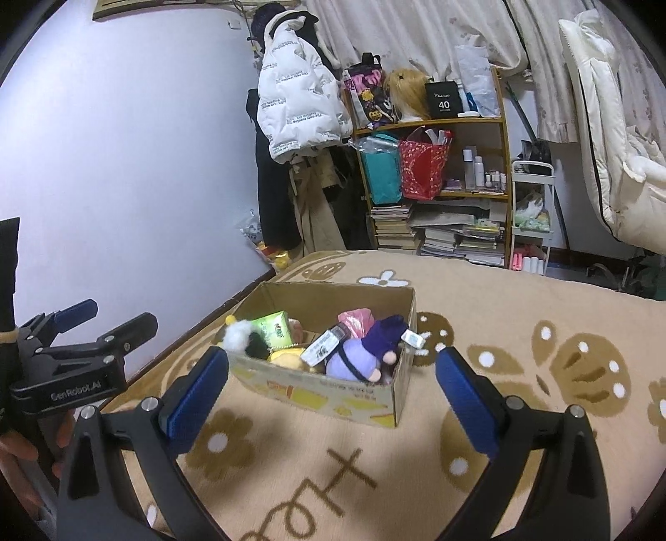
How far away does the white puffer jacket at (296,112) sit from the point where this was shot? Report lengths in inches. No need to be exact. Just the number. 33
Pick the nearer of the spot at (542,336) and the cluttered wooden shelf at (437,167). spot at (542,336)
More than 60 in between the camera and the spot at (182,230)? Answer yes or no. No
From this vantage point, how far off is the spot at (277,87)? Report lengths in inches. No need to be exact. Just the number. 32
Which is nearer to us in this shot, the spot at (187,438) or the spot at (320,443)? spot at (187,438)
